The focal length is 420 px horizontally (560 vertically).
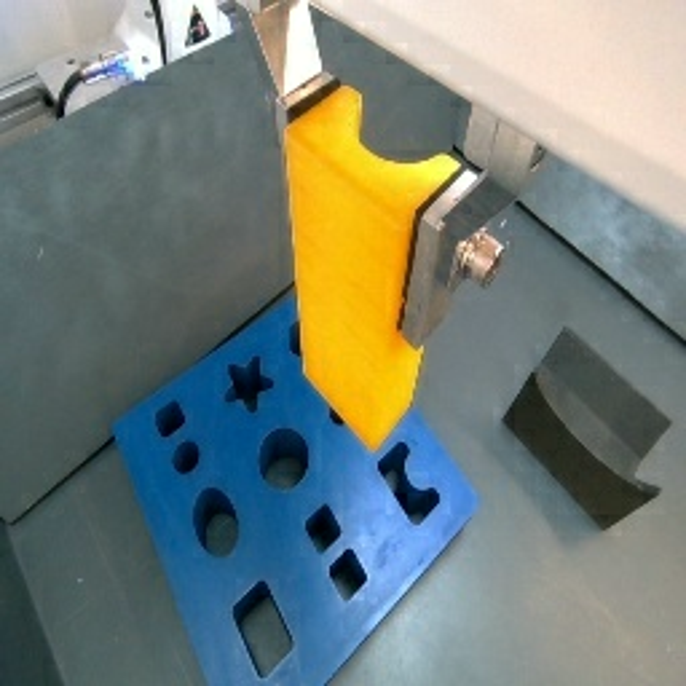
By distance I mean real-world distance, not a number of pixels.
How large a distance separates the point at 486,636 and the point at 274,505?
0.650 feet

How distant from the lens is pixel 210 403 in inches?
14.85

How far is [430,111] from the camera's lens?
0.60 meters

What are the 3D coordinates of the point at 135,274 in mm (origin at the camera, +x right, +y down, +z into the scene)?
(-192, -52, 402)

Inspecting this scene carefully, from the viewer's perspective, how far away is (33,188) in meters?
0.34

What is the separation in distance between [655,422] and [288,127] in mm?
462

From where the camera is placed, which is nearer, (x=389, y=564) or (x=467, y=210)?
(x=467, y=210)

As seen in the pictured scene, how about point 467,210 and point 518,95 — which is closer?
point 518,95

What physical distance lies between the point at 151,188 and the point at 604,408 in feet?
1.61

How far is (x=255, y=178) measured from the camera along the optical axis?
1.519ft

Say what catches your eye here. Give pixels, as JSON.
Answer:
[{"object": "blue board", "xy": [210, 550]}]

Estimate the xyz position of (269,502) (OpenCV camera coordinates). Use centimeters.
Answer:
(-5.3, 9.6, 34.2)

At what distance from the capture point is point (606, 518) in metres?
0.39

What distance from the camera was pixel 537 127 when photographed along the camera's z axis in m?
0.07

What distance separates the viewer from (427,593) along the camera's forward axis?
365mm

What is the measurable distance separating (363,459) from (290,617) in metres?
0.11

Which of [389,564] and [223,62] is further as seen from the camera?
[223,62]

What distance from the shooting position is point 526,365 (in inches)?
18.74
